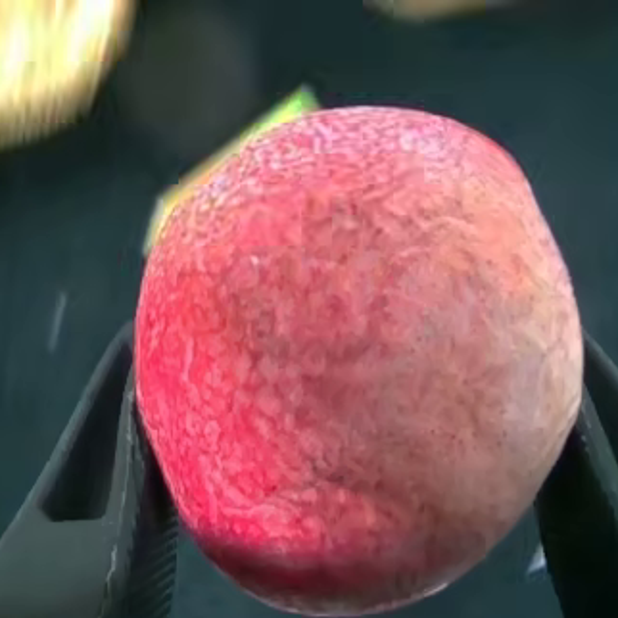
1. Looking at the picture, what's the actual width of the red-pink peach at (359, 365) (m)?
Something like 0.054 m.
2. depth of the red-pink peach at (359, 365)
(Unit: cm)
The camera is 6.4 cm from the red-pink peach at (359, 365).
